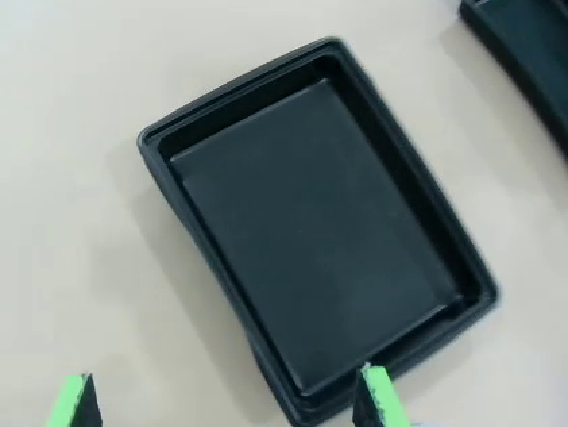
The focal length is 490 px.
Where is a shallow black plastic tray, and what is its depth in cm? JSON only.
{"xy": [327, 231], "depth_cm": 28.7}
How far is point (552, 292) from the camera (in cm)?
27.6
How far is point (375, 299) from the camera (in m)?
0.277
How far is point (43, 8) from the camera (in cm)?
33.0
